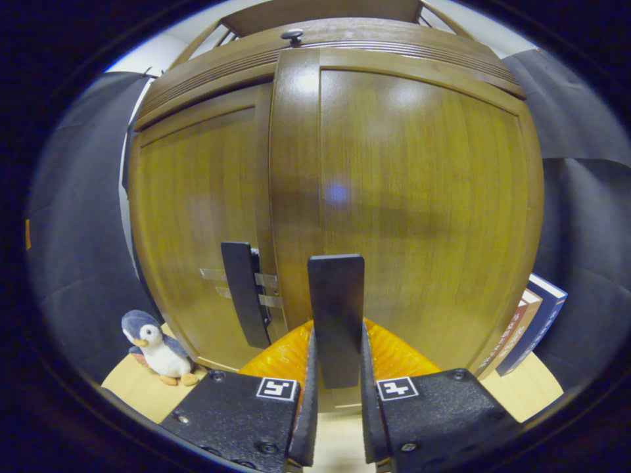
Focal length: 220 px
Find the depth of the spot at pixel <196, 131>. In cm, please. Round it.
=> 19 centimetres from the camera.
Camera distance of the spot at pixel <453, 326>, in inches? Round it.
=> Around 6 inches.
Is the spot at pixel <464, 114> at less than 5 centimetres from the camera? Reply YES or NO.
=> NO.
